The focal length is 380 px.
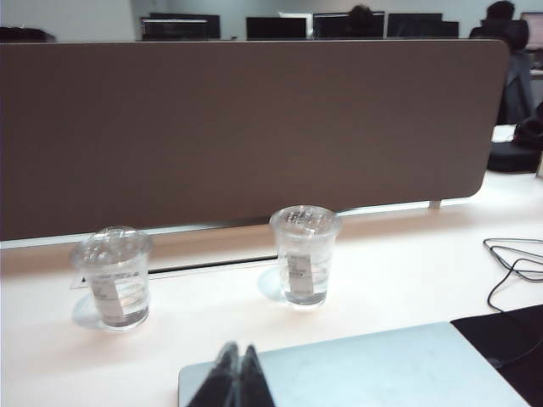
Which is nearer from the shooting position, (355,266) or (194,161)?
(355,266)

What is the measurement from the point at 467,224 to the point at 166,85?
63.2 centimetres

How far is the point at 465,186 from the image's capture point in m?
0.846

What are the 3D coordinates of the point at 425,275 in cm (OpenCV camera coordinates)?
(23.3, 11.2, 61.3)

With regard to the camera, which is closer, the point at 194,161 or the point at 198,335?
the point at 198,335

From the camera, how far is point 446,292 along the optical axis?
0.571m

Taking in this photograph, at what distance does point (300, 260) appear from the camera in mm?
499

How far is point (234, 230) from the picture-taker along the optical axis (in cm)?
77.5

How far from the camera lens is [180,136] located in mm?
669

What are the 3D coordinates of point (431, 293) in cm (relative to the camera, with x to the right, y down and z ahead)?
(22.5, 13.1, 56.9)

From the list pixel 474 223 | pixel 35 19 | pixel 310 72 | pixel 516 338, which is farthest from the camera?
pixel 35 19

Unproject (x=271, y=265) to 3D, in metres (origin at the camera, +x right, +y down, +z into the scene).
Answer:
(-0.011, 0.103, 0.645)

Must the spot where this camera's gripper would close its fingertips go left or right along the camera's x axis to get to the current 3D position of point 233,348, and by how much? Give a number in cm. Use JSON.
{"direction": "left", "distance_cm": 4.6}

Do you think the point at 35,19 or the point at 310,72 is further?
the point at 35,19

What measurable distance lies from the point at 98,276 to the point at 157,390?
5.75 inches

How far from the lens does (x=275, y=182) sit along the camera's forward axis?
74.7 cm

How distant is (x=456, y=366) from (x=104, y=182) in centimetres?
59.9

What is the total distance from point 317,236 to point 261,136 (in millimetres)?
284

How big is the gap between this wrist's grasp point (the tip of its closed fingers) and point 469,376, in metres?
0.396

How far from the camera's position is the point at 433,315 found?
52.3 cm

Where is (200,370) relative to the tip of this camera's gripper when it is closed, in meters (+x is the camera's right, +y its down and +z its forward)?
(-0.074, 0.140, 0.317)

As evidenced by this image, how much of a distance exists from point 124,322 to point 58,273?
214 millimetres

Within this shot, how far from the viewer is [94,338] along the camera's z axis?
0.492 m

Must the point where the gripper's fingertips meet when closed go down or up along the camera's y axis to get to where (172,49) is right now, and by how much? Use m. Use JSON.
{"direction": "up", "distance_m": 0.282}

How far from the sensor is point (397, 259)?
659 mm

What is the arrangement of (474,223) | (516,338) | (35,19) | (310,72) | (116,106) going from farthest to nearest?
(35,19) > (474,223) > (310,72) > (116,106) > (516,338)

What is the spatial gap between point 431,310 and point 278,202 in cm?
34.9
